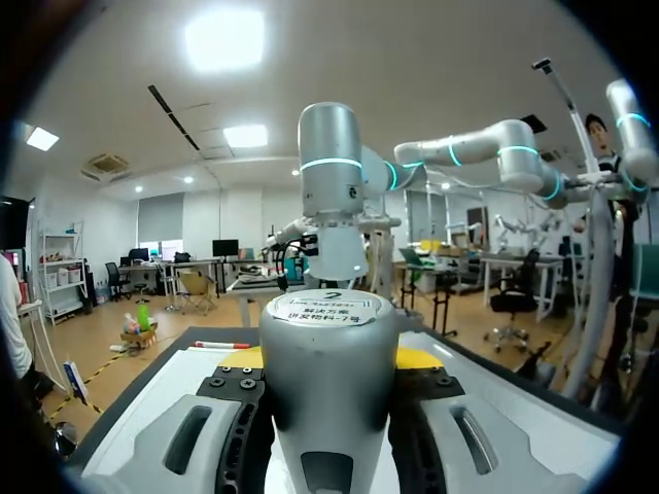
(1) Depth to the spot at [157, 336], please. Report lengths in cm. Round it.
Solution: Around 184 centimeters.
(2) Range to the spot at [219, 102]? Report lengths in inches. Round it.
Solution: Around 69 inches.
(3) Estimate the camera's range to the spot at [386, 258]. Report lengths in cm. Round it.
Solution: Around 221 centimeters.
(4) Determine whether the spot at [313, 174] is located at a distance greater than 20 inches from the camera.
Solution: No.
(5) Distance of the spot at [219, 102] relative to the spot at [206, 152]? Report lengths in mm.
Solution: Around 1438 millimeters.
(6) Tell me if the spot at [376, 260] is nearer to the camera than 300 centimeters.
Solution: Yes.
